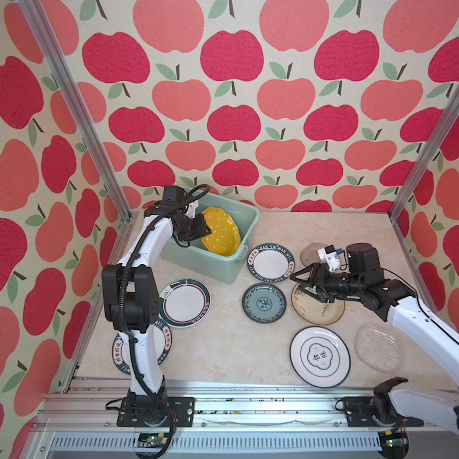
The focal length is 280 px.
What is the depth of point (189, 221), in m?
0.836
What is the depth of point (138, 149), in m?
1.037
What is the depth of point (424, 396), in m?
0.565
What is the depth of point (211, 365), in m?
0.836
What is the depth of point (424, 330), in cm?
49.9
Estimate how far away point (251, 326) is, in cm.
91.1
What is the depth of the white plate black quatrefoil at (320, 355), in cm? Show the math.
Endpoints: (299, 376), (341, 334)
Physical size ≈ 18.2 cm
Size in pixels = √((341 - 299)² + (376 - 334)²) = 59 px
Distance from the camera = focal length × physical size / size in pixels = 280 × 18.2 / 59 = 86.4 cm
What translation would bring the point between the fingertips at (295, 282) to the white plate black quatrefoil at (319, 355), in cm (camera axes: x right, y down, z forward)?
8.8, 23.2, 7.1
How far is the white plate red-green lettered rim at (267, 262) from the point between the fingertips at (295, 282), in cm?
30.5
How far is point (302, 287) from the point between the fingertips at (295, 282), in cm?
2.9
